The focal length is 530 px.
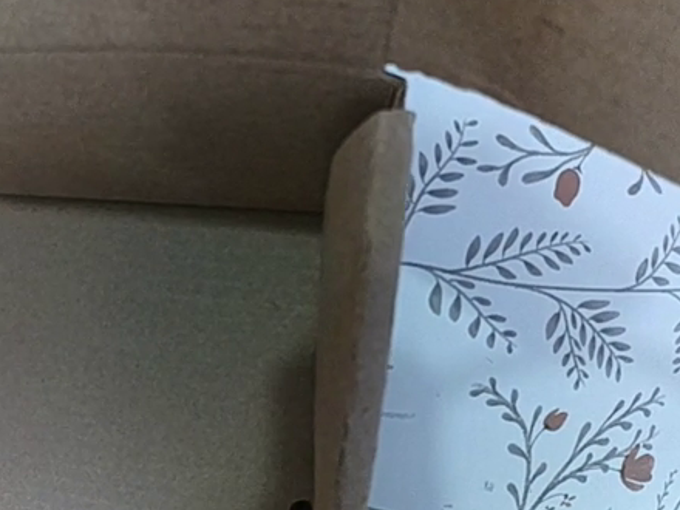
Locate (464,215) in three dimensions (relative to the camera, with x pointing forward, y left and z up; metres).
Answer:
(0.127, -0.030, 0.010)

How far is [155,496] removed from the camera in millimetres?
105

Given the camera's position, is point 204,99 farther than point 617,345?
No

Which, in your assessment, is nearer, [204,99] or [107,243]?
[204,99]

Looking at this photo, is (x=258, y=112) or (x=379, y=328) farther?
(x=258, y=112)

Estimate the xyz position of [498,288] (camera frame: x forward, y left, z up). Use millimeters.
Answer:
(125, -39, -8)

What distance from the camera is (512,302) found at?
0.125 m

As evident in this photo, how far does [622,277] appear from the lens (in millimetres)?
129

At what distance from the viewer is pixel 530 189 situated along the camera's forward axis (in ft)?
0.426

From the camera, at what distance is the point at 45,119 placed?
0.306ft

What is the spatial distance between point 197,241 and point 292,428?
0.047 m

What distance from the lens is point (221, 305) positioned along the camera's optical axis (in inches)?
4.47

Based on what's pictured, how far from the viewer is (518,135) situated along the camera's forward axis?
13.2 cm

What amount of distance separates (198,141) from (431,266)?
6.1 cm

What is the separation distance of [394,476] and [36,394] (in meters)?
0.086

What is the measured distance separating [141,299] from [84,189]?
29 millimetres

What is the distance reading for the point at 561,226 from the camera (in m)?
0.129

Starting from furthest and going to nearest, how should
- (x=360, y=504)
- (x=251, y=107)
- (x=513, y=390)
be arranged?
(x=513, y=390) > (x=251, y=107) > (x=360, y=504)

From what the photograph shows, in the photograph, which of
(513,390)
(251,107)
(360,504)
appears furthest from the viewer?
(513,390)

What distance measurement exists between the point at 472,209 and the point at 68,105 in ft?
0.310

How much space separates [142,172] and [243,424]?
0.059m

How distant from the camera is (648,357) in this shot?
0.414 ft

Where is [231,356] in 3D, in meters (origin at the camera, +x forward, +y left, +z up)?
(0.112, 0.024, -0.022)
